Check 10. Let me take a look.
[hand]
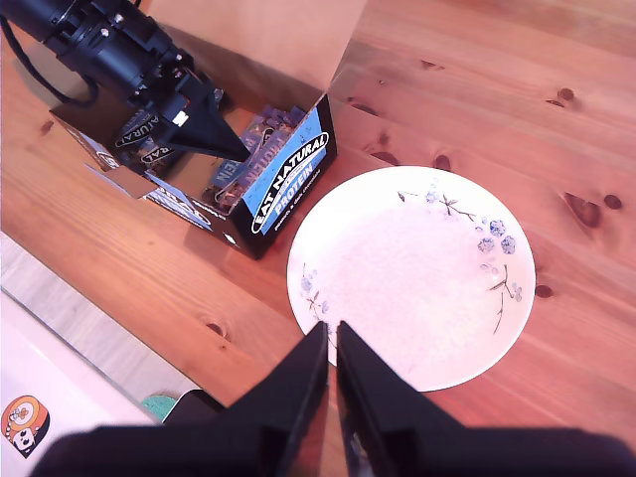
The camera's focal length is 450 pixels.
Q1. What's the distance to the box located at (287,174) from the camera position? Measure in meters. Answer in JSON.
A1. {"estimate_m": 0.391}

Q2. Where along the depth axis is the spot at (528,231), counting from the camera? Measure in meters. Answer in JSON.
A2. {"estimate_m": 0.397}

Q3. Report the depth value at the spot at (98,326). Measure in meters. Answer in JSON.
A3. {"estimate_m": 0.412}

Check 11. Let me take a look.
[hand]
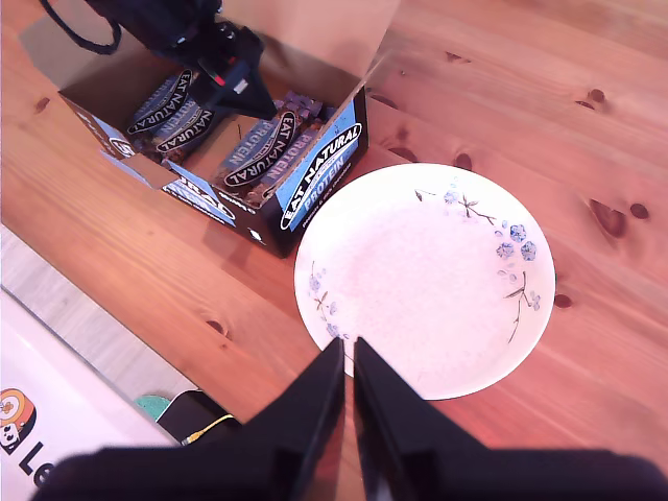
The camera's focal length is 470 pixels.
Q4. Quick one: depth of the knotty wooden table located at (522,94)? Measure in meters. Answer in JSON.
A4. {"estimate_m": 0.468}

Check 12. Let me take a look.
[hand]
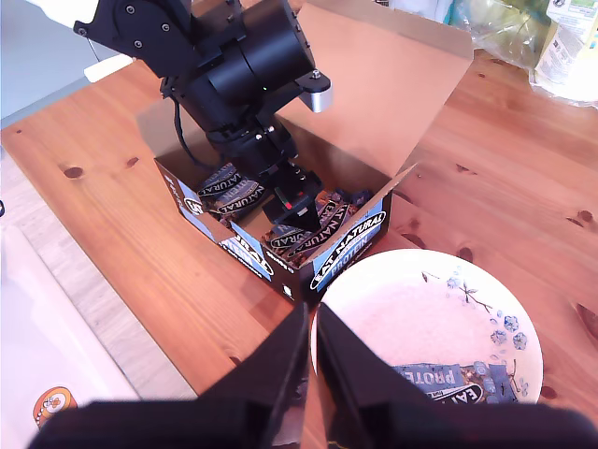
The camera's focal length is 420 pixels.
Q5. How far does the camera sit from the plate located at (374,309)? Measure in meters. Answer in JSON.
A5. {"estimate_m": 0.419}

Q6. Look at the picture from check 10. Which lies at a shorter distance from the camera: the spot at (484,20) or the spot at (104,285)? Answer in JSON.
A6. {"estimate": "spot at (104,285)"}

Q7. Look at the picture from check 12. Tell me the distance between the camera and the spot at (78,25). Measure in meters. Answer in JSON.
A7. {"estimate_m": 0.273}

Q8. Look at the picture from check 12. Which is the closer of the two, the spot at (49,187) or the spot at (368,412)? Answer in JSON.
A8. {"estimate": "spot at (368,412)"}

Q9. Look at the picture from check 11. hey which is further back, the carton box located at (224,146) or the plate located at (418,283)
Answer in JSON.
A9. {"estimate": "carton box"}

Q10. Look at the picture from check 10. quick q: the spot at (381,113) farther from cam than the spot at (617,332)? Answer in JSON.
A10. {"estimate": true}

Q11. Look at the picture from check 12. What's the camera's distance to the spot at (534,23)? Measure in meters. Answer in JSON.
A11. {"estimate_m": 0.615}

